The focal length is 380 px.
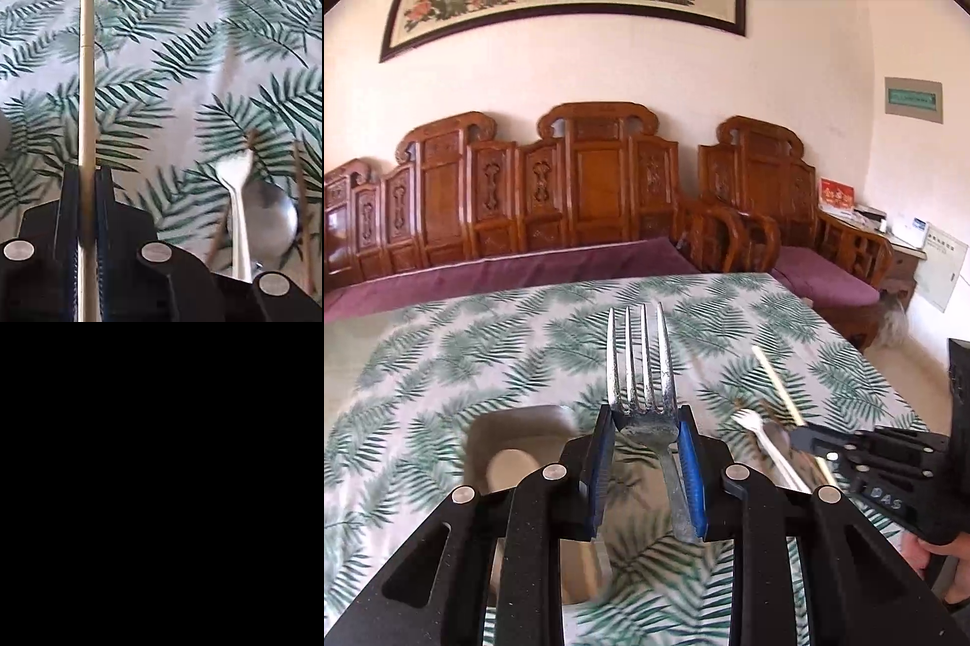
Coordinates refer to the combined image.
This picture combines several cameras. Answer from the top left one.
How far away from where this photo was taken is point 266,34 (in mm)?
380

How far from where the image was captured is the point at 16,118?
0.355m

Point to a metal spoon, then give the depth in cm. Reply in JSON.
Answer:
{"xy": [272, 216], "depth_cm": 23.0}

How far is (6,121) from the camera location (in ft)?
1.074

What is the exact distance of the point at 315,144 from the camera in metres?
0.274

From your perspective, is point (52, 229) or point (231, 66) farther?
point (231, 66)

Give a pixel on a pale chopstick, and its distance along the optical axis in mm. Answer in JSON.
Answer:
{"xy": [87, 76], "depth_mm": 136}

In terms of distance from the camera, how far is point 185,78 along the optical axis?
354 millimetres

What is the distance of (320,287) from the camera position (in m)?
0.205

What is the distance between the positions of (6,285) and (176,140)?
0.785 feet

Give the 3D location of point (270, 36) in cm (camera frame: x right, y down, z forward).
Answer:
(12.1, -12.5, 37.4)

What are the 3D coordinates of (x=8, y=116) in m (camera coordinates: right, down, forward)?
(-0.153, -0.042, 0.357)

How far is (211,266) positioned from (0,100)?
0.950 ft

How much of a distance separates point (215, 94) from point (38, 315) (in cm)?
28.7

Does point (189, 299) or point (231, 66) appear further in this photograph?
point (231, 66)

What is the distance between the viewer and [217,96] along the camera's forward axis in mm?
329

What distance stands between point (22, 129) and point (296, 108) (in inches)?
9.88

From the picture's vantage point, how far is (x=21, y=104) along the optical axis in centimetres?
37.0

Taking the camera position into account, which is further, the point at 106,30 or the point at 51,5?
the point at 51,5

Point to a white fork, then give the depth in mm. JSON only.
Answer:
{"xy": [236, 180], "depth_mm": 241}
